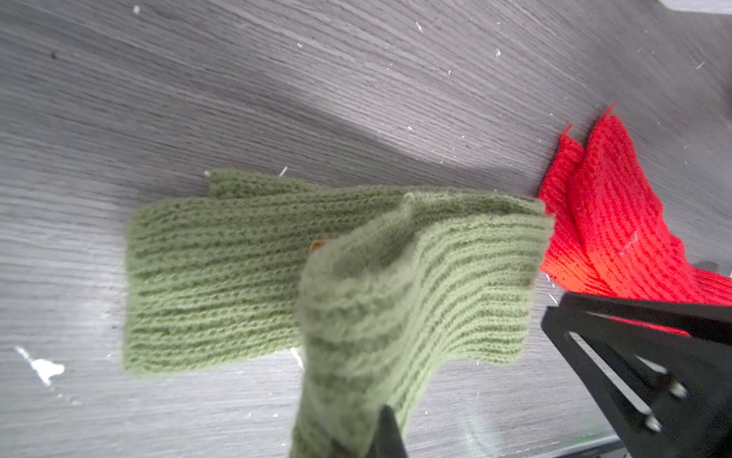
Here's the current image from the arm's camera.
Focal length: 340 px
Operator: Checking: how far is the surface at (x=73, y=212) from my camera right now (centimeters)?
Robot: 13 centimeters
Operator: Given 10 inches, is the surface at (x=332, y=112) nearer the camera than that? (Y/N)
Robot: Y
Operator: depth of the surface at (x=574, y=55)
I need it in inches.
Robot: 10 inches
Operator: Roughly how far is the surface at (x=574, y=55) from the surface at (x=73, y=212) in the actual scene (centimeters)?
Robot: 31 centimeters
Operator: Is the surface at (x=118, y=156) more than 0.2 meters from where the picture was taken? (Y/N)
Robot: N
